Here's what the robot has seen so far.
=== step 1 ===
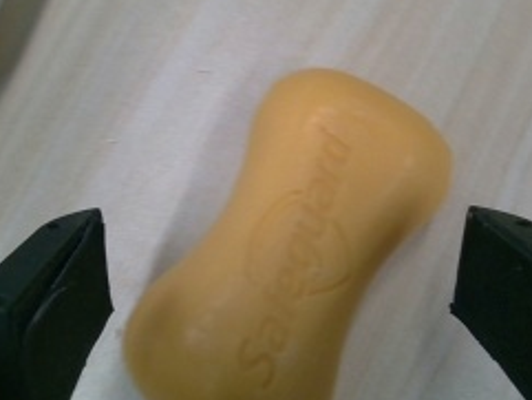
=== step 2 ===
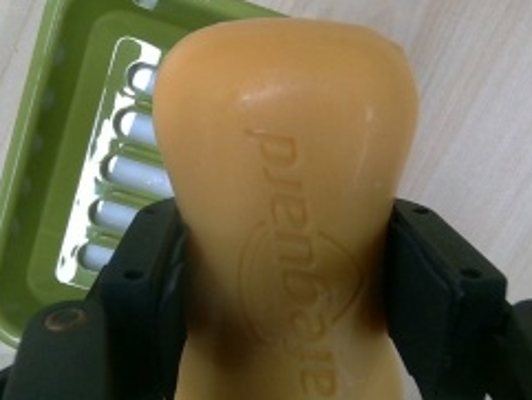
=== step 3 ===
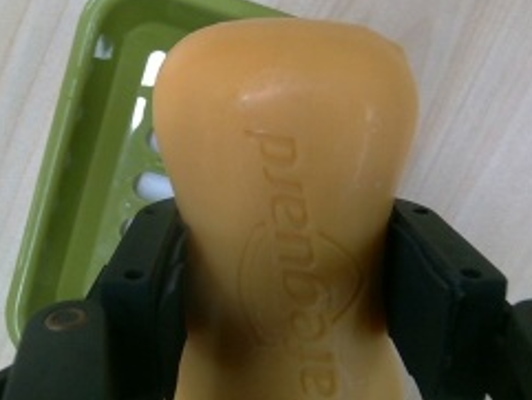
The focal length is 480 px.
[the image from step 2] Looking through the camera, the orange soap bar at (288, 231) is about 2.9 inches away.
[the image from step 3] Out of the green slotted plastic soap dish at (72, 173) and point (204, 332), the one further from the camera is the green slotted plastic soap dish at (72, 173).
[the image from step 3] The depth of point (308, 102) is 2.8 inches.
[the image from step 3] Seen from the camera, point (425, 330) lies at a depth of 3.0 inches.
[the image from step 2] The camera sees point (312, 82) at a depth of 2.8 inches.
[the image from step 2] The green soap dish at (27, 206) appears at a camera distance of 6.1 inches.
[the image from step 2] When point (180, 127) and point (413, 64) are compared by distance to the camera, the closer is point (180, 127).
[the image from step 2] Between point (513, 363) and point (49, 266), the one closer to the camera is point (513, 363).
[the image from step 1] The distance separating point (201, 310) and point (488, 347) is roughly 2.2 inches.
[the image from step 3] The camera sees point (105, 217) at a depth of 6.6 inches.
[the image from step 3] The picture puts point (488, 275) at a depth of 2.8 inches.
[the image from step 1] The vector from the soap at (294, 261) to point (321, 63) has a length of 2.8 inches.
